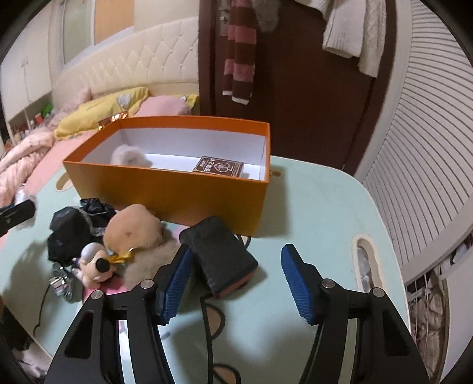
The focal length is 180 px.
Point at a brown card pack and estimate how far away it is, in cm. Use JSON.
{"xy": [218, 167], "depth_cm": 21.5}
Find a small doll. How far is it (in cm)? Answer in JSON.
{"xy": [94, 263], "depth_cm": 10.5}
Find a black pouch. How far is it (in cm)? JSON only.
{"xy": [218, 254], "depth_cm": 12.8}
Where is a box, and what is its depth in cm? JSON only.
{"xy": [177, 189], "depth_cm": 14.0}
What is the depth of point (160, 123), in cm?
23.2
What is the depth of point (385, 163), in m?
0.527
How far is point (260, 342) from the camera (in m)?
0.103
